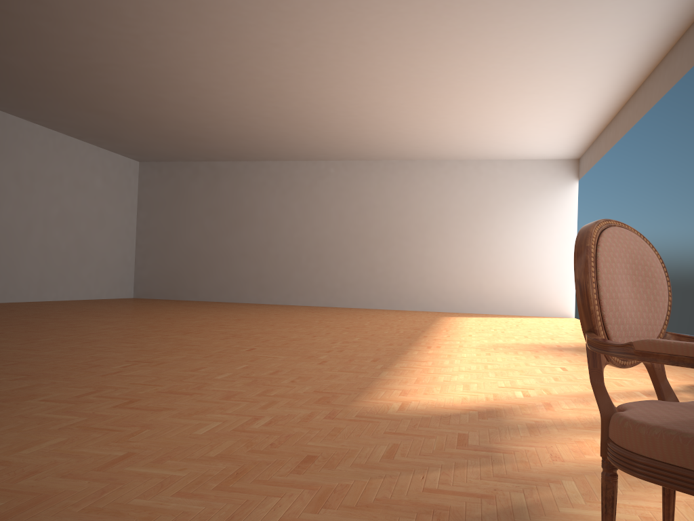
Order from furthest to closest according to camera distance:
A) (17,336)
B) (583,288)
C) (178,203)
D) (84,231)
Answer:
(178,203)
(84,231)
(17,336)
(583,288)

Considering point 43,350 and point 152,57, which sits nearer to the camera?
point 43,350

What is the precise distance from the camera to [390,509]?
1.94m

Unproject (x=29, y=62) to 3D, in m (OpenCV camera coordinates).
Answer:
(-5.02, -3.25, 9.50)

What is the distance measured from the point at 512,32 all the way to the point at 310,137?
22.3 ft

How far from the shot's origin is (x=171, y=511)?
1.85 metres

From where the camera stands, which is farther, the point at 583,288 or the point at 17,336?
the point at 17,336

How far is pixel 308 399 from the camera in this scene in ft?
12.0

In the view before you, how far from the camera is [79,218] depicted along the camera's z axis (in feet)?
49.6

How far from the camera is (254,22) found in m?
7.73

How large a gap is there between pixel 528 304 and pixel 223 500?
14.2 meters

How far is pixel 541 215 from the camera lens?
15291mm

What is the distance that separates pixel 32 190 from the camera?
1346 cm

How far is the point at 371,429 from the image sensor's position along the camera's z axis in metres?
2.96

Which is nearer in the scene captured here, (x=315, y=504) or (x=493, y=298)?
(x=315, y=504)

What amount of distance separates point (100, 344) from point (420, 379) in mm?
3350

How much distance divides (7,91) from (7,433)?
1050cm

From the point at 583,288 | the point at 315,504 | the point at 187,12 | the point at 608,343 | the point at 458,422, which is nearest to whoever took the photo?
the point at 608,343

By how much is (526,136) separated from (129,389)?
1130cm

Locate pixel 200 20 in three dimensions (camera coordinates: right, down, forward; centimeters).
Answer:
(-187, -318, 771)

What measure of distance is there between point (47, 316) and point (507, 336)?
7071 millimetres

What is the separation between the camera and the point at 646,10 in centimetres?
701

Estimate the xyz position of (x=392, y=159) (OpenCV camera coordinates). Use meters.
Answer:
(1.20, -2.89, 15.96)
